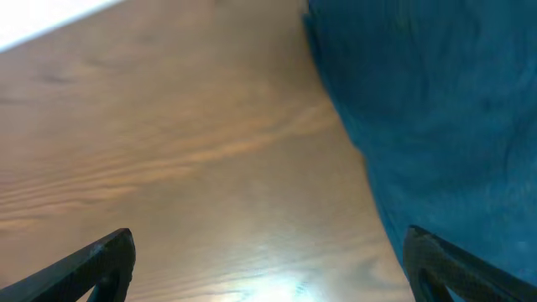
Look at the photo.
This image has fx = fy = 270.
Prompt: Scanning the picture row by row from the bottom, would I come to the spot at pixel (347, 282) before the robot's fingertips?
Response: yes

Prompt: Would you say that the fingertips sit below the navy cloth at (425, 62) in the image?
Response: yes

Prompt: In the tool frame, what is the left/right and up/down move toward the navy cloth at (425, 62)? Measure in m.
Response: 0.206 m to the right, then 0.029 m up

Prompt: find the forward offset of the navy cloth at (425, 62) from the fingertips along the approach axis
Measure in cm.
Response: 29.8 cm

